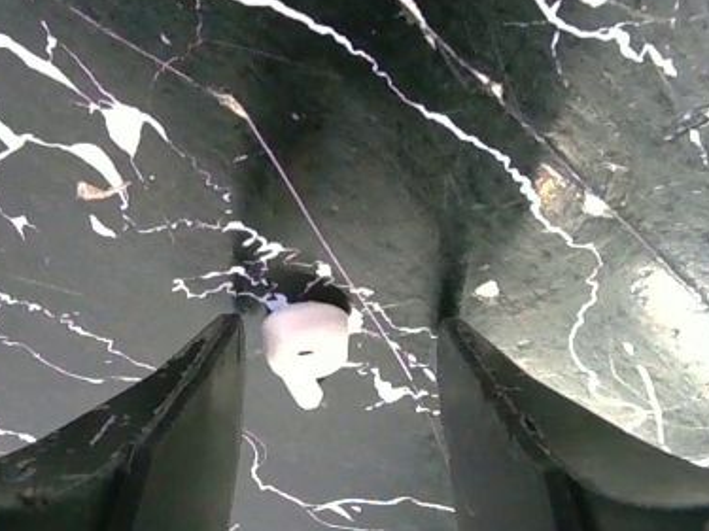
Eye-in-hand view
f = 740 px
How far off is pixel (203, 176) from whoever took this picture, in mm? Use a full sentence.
Measured from the camera, pixel (203, 176) is 132mm away.
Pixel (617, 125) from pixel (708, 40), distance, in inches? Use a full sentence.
The distance separating pixel (617, 125) and pixel (708, 40) is roughly 0.7in.
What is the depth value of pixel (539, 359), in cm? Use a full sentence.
Pixel (539, 359) sits 15.8cm from the camera.
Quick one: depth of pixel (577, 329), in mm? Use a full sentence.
From the lens, pixel (577, 329) is about 151mm away.
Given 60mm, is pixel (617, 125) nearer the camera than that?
no
